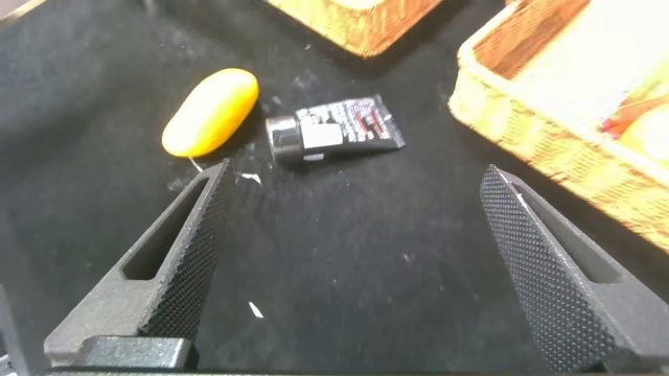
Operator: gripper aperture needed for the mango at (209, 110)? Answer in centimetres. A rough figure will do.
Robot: Around 6 cm.
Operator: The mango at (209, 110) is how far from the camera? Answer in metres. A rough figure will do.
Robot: Around 0.35 m.
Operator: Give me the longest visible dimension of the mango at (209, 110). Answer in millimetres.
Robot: Around 120 mm.
